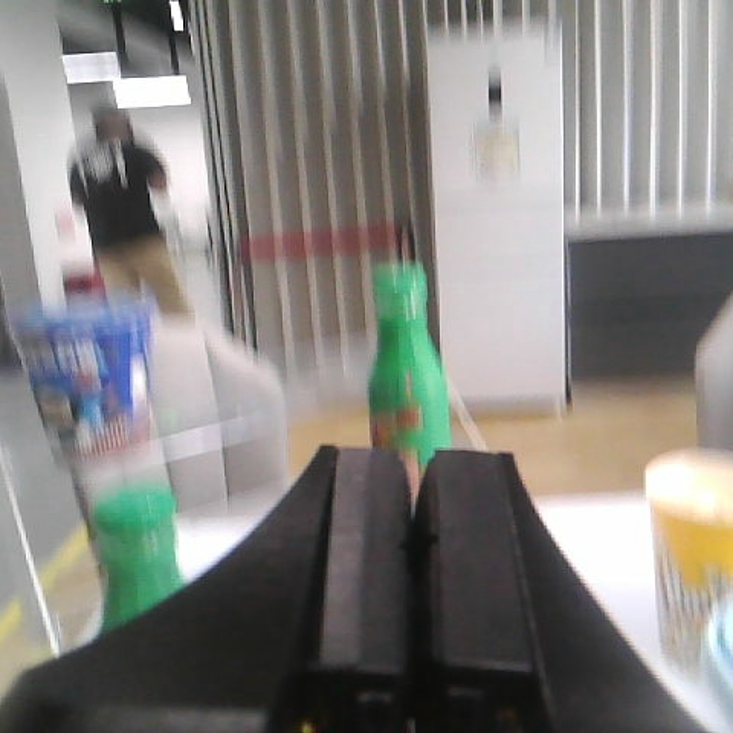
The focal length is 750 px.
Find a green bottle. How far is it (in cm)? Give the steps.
Position in the image: (406, 385)
Endpoints: (370, 378), (442, 372)
Size in the image = sqrt((442 - 370)^2 + (378 - 372)^2) = 72 px
True size: about 5.9 cm
Distance from the camera = focal length * true size / size in the image = 750 * 5.9 / 72 = 61.5 cm
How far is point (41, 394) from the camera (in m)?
0.531
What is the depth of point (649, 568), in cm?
88.7
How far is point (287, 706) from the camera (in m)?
0.066
